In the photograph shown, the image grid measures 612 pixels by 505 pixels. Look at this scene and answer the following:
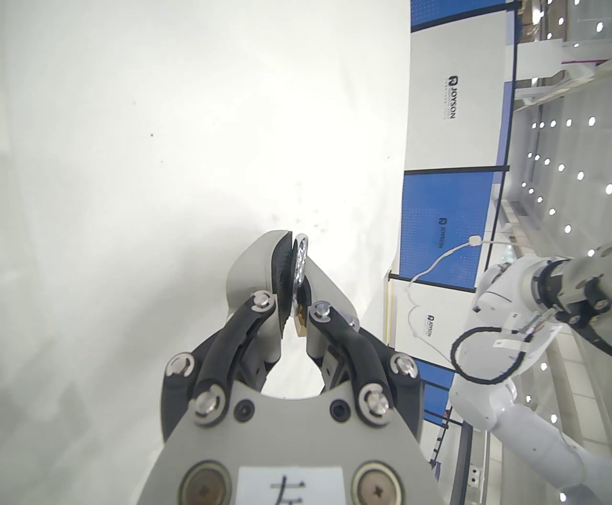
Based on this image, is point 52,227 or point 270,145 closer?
point 52,227

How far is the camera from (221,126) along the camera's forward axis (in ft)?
0.404

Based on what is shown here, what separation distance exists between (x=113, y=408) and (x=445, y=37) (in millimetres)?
3344

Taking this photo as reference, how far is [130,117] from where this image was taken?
89 millimetres

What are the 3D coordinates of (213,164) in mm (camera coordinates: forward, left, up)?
(122, 46, 48)

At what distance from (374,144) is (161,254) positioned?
0.327 meters

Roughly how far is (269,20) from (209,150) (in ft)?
0.325

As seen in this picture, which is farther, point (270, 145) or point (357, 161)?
point (357, 161)

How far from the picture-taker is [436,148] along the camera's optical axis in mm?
2567

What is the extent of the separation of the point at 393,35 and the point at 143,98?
1.404 feet

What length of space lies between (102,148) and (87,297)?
0.192 ft

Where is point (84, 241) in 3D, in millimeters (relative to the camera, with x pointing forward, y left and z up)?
(83, 82, 5)

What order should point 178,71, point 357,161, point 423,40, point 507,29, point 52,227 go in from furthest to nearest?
point 423,40
point 507,29
point 357,161
point 178,71
point 52,227

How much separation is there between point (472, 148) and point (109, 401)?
3.237 metres

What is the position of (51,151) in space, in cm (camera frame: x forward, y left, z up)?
(7.1, 8.4, 3.5)

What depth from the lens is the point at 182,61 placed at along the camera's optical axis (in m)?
0.100

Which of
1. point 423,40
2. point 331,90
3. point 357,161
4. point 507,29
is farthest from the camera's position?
point 423,40

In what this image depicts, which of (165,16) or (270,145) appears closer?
(165,16)

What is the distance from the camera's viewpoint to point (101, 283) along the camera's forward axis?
9.0 centimetres

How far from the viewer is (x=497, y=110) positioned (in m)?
2.106

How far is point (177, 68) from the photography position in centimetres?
9.9

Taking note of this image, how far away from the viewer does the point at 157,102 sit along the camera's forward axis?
95mm

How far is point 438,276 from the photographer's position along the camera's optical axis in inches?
122.21
